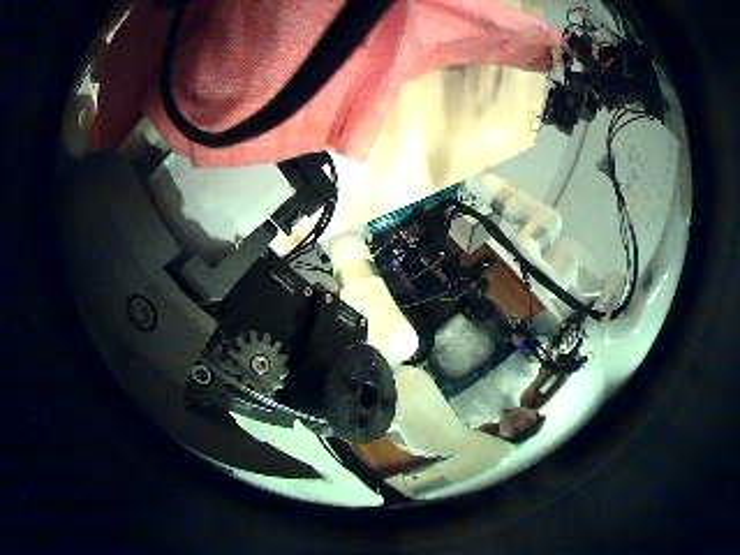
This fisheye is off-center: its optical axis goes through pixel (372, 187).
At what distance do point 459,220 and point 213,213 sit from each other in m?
1.43

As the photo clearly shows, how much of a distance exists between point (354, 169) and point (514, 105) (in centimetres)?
50.1

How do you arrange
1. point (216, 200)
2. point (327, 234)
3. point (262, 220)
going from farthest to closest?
point (327, 234), point (262, 220), point (216, 200)

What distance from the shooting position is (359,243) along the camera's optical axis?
0.38 m

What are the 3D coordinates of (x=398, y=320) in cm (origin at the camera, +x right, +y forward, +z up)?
(4.3, 24.5, -22.1)

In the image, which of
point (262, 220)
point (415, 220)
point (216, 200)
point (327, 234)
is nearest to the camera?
point (216, 200)

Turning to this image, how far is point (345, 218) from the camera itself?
0.37 m

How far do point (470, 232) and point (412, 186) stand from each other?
1.06 meters

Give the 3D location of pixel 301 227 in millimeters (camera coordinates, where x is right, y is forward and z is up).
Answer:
(-145, 337, -82)

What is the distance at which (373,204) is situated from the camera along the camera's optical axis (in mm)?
379

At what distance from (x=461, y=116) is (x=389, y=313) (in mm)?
412

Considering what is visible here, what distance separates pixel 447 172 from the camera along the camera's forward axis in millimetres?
417

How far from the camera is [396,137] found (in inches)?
12.36

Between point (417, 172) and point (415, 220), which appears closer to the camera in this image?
point (417, 172)

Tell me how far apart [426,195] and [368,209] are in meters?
0.15

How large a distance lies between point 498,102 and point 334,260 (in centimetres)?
55.7

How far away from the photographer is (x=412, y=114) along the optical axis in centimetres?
30.1

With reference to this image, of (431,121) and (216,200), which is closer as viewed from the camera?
(216,200)

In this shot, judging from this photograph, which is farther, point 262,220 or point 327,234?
point 327,234

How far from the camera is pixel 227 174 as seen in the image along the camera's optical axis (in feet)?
0.74

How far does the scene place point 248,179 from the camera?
246 millimetres

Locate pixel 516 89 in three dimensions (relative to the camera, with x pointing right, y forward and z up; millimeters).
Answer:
(412, 362, 282)

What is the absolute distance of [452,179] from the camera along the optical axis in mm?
439
